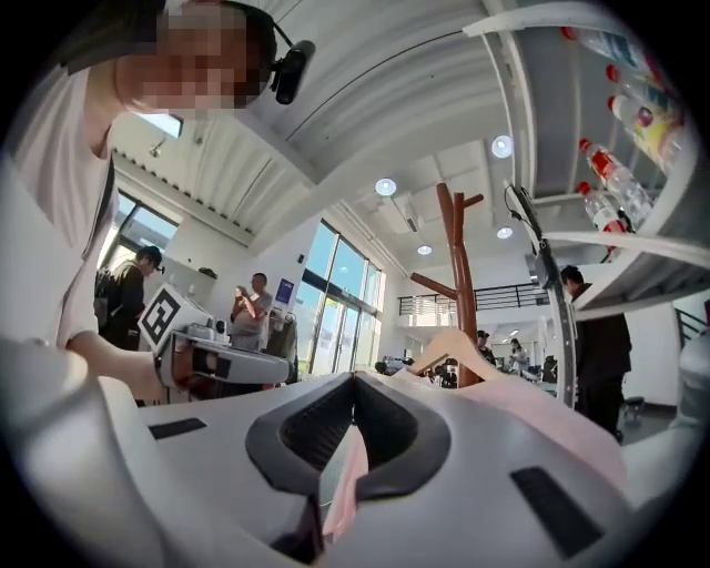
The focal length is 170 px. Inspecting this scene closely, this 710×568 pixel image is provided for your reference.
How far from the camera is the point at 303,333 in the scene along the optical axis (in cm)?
356.7

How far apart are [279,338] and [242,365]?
109.36 inches

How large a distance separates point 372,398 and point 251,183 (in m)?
2.414

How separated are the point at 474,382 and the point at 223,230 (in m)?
3.229

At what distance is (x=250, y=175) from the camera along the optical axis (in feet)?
5.079

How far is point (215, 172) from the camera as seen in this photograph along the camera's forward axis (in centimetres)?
144.3

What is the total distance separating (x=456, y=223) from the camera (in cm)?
26.9

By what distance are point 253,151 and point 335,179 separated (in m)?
0.969

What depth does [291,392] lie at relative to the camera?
73mm

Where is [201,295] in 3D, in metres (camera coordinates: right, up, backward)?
(-1.971, -0.107, -1.690)

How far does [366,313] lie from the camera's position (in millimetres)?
5398

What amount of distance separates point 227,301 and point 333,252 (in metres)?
2.944

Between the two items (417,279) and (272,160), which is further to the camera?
(272,160)

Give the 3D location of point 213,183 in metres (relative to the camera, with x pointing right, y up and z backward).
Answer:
(-1.873, 1.371, -1.595)

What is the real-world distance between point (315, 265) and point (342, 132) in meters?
3.111

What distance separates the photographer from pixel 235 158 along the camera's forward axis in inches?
51.62

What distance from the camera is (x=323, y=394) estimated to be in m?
0.075

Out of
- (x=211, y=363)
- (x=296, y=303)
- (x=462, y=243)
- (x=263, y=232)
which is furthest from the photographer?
(x=296, y=303)

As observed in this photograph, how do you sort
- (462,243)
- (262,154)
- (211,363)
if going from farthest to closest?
1. (262,154)
2. (462,243)
3. (211,363)

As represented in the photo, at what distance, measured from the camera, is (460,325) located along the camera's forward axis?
0.244 meters

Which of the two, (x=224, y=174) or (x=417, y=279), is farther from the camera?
(x=224, y=174)

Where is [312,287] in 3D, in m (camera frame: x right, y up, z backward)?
(-1.030, -0.015, -3.916)

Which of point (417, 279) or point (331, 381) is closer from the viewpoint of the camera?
point (331, 381)
